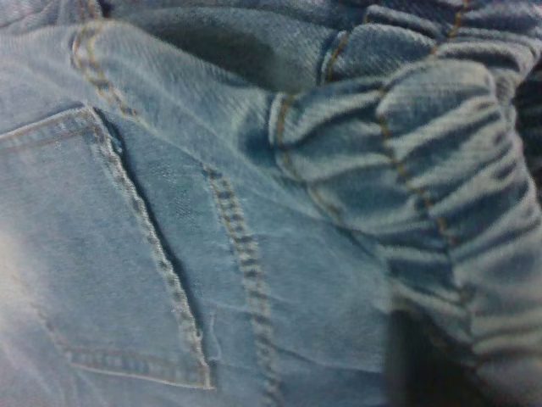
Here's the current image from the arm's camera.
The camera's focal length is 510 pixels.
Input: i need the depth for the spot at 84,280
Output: 22.5 centimeters
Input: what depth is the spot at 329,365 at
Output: 17.2 centimeters
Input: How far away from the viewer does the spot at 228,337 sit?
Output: 19.3 centimeters
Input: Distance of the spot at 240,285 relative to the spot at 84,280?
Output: 8.5 centimeters
